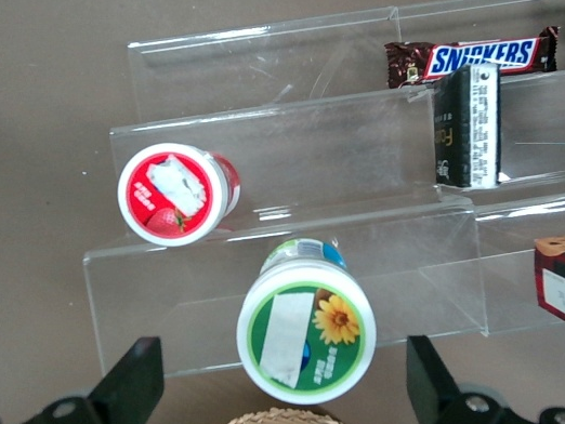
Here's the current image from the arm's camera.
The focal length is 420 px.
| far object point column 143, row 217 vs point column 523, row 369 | point column 523, row 369 |
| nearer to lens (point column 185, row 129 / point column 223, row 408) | point column 185, row 129 |
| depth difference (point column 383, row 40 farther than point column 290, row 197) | 5.9 cm |
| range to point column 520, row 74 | 33.1 cm |
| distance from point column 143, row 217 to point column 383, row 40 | 27.5 cm |
